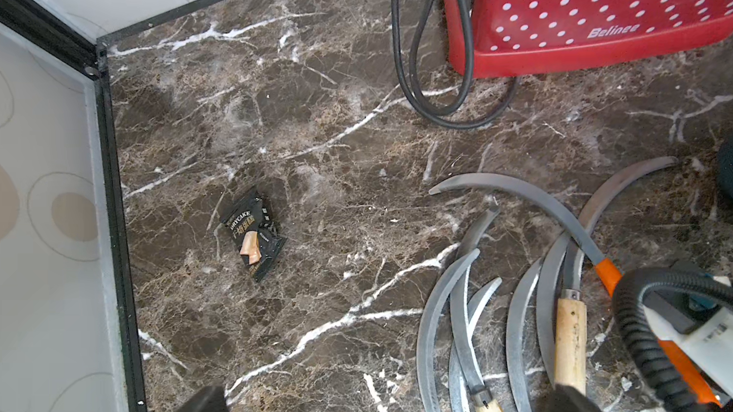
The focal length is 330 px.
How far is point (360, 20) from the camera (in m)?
0.387
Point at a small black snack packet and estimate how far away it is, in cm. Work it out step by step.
Location: (251, 223)
Edges: (237, 201), (273, 265)
Size in the image = sqrt((273 - 237)**2 + (265 - 201)**2) = 73 px
Physical size ~ 7.5 cm
Distance = focal length * physical size / size in the image = 330 * 7.5 / 73 = 33.9 cm
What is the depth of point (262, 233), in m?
0.325
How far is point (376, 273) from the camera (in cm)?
32.9
